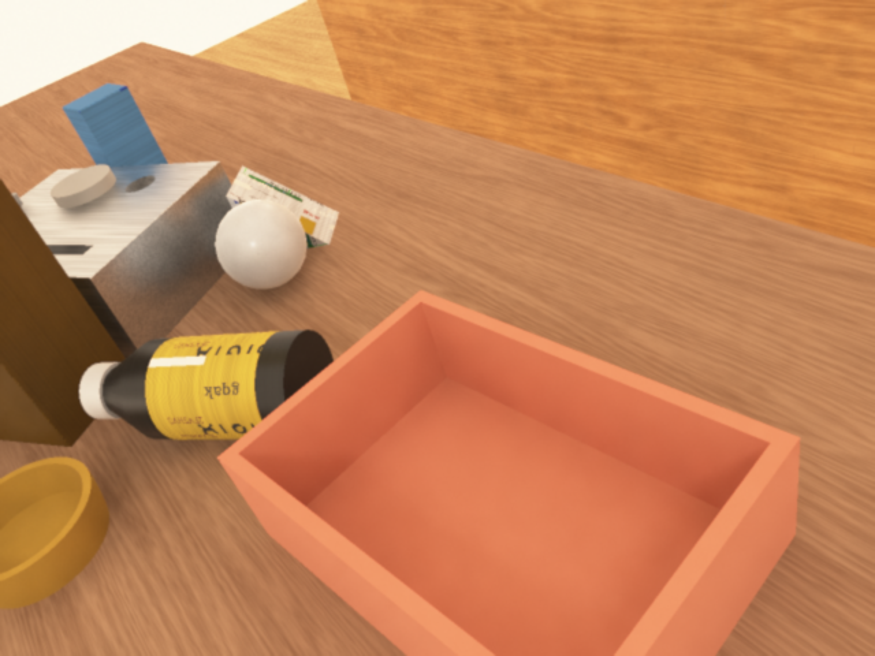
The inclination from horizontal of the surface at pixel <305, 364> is 90 degrees.
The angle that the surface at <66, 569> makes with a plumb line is 11 degrees.
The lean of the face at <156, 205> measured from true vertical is 89 degrees.
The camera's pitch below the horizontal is 37 degrees.
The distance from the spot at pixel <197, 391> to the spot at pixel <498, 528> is 156 mm.
